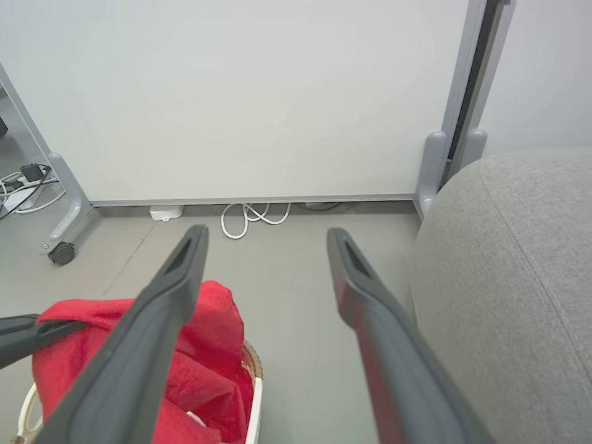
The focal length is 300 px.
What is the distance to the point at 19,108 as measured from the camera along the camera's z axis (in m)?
0.668

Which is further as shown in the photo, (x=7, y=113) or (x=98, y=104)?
(x=7, y=113)

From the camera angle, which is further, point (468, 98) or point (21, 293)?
point (21, 293)

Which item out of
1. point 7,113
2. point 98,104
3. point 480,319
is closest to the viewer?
point 480,319

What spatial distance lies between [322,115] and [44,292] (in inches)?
31.68

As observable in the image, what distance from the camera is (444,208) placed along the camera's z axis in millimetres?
406

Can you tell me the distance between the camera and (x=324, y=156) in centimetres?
71.5

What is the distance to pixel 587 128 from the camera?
63.2cm

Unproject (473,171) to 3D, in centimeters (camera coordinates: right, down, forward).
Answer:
(22.2, -6.3, 39.4)

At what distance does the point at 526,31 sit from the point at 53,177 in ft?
4.951

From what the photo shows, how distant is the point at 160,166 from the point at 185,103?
0.197 meters

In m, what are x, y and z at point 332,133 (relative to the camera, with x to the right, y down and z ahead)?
(0.078, -0.197, 0.677)

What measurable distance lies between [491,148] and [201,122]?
64.6 centimetres

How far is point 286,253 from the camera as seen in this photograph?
751mm

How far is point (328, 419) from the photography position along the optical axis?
0.477m

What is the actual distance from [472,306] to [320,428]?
1.046 ft

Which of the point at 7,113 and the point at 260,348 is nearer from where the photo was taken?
the point at 260,348

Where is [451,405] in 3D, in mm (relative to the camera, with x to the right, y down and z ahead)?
(28, 34, 57)

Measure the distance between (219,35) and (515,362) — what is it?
0.643 m

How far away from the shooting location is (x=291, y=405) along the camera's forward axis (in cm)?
49.3

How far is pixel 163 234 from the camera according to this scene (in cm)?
83.8

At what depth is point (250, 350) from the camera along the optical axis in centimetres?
40.6

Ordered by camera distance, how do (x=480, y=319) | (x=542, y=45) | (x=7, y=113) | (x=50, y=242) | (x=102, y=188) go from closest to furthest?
(x=480, y=319) → (x=542, y=45) → (x=50, y=242) → (x=102, y=188) → (x=7, y=113)
